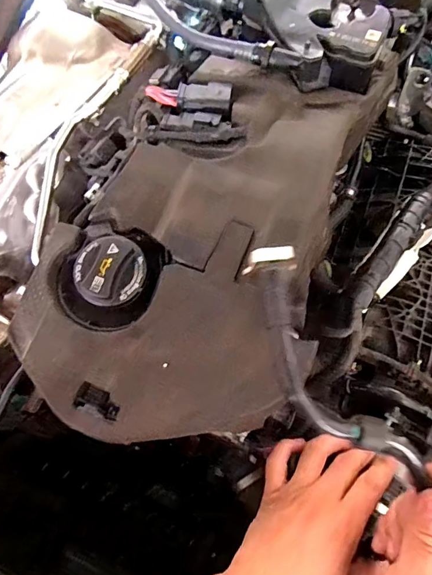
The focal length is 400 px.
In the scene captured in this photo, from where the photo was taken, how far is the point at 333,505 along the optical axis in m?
0.292

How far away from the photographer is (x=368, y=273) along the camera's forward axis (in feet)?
1.185

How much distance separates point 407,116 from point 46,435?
0.643m

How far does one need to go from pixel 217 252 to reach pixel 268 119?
5.73 inches

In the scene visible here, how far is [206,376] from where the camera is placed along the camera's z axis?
11.56 inches

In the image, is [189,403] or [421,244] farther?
[421,244]

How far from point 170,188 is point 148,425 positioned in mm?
187

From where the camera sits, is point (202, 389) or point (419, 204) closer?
point (202, 389)

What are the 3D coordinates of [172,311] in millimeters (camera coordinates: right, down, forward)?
(-33, 18, 307)

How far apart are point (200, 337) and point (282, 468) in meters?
0.129

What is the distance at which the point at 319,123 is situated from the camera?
0.334 meters

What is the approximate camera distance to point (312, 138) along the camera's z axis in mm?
326

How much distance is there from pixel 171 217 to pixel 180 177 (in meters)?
0.039

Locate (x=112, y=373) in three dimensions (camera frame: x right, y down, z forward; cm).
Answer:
(-7.6, 6.3, 30.3)

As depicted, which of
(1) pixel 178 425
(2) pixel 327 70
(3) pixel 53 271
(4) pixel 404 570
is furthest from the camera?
(2) pixel 327 70

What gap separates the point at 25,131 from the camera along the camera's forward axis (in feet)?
1.299

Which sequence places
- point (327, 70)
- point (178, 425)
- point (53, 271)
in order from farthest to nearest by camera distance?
point (327, 70), point (53, 271), point (178, 425)

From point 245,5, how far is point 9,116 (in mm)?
269

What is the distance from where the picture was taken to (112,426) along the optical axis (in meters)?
0.295

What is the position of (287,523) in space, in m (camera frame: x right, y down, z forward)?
(0.052, 0.168, 0.293)

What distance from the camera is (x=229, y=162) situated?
1.097 ft

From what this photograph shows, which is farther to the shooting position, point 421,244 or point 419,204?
point 419,204

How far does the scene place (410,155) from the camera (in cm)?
52.1
